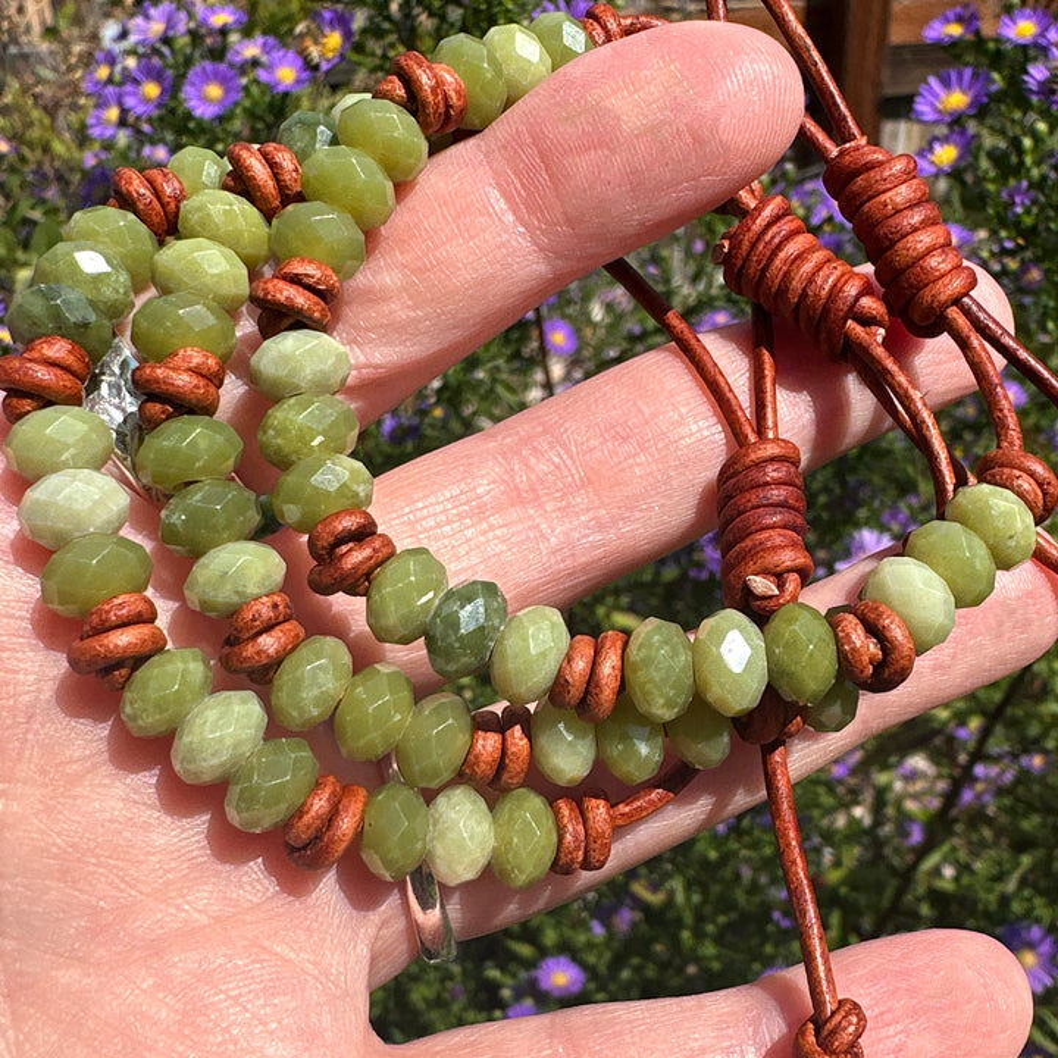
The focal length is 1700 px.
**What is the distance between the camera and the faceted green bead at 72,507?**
The faceted green bead at 72,507 sits about 166 mm away.

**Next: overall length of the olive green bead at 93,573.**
I'd guess 11 mm.

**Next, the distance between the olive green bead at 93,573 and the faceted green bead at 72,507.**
Estimated: 7 mm.

